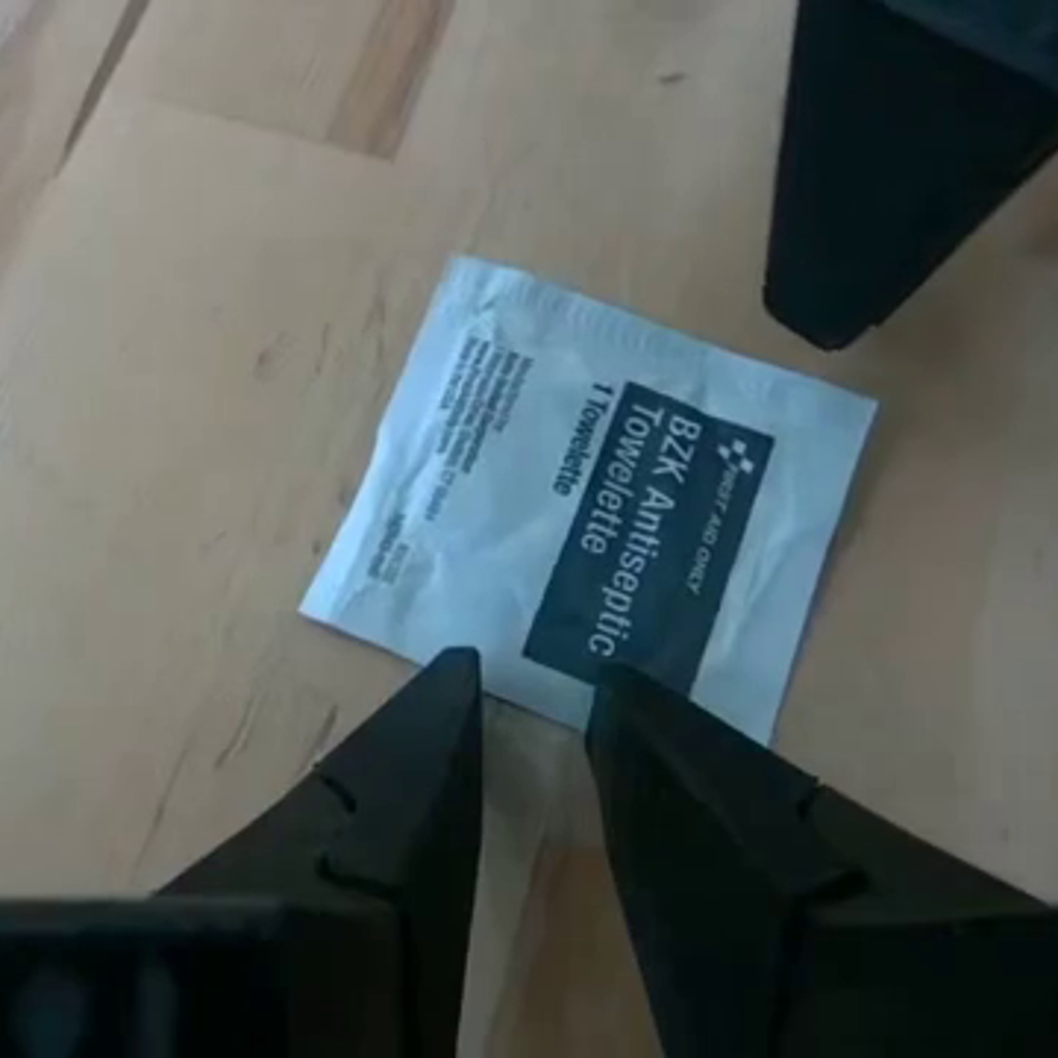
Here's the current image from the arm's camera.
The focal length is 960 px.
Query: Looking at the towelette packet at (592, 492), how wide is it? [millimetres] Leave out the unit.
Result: 52
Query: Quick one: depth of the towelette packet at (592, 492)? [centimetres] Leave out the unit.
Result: 10.7
